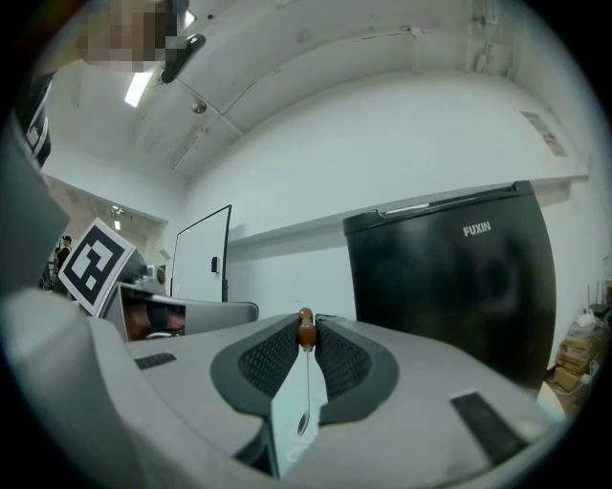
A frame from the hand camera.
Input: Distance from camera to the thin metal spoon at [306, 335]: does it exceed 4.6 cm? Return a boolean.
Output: true
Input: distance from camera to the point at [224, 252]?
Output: 91.9 cm
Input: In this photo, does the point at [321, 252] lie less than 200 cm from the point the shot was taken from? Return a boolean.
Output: true
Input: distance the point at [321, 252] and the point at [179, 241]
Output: 170.3 cm
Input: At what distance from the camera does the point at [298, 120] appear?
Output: 115.9 cm
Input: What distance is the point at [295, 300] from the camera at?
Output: 93.6 cm
